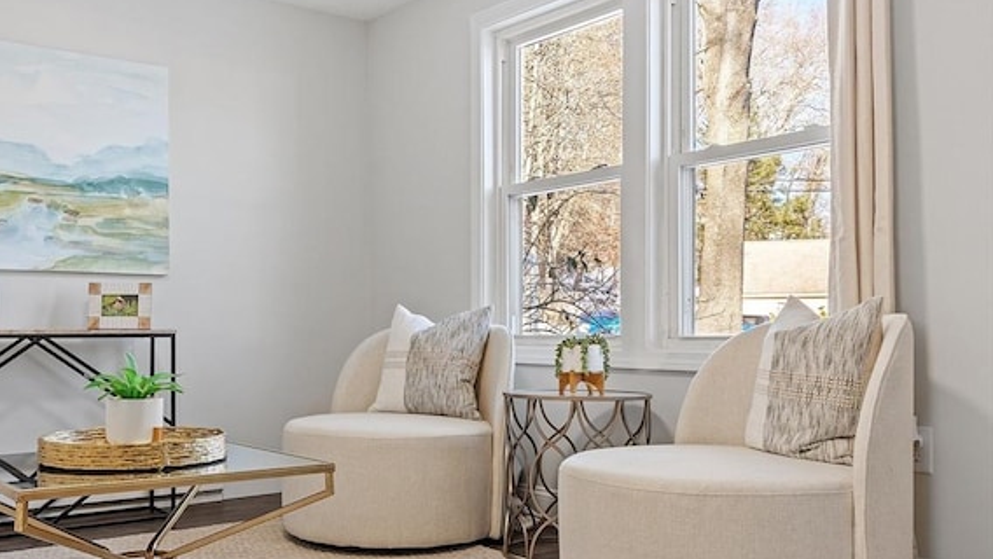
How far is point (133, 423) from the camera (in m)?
2.209
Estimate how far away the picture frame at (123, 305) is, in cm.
411.3
